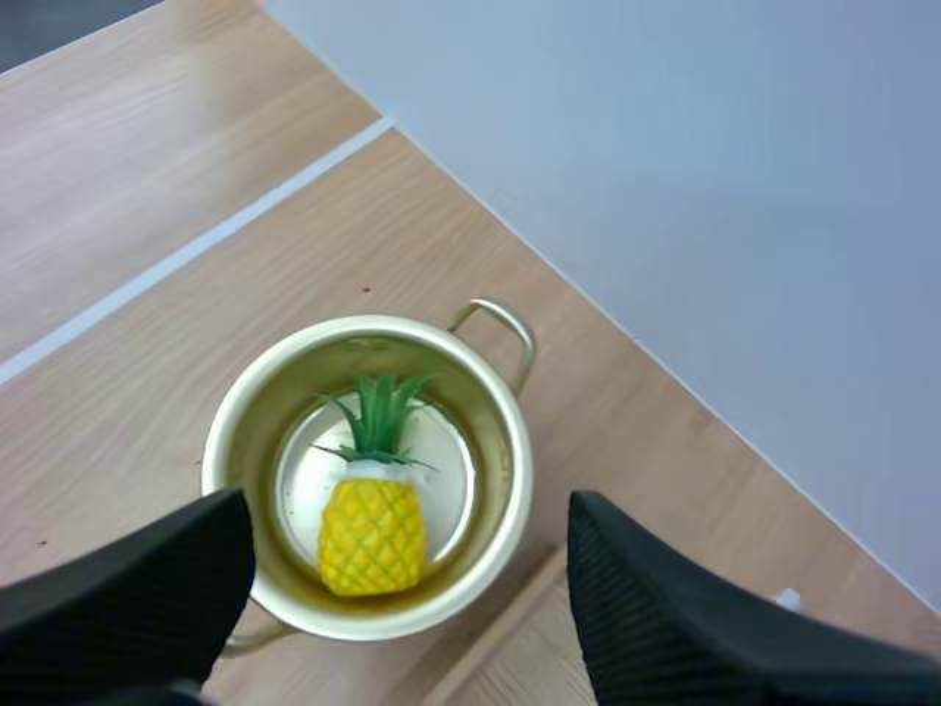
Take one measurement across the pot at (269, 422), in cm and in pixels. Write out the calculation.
Actual size ≈ 16.3 cm
Edge pixels: (355, 317), (398, 636)
Apparent size = sqrt((398 - 355)^2 + (636 - 317)^2) = 322 px
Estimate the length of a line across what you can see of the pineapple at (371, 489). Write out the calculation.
Actual size ≈ 11.6 cm
Edge pixels: (371, 595), (373, 380)
Apparent size = sqrt((373 - 371)^2 + (595 - 380)^2) = 215 px
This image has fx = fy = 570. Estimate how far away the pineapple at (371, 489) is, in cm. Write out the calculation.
Depth = focal length * actual size / apparent size = 570 * 11.6 / 215 = 30.8 cm
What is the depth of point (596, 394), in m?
0.394
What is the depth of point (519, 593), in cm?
32.2
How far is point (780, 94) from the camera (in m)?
0.218
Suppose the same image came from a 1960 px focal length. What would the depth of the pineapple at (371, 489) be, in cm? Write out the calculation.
Depth = focal length * actual size / apparent size = 1960 * 11.6 / 215 = 105.7 cm
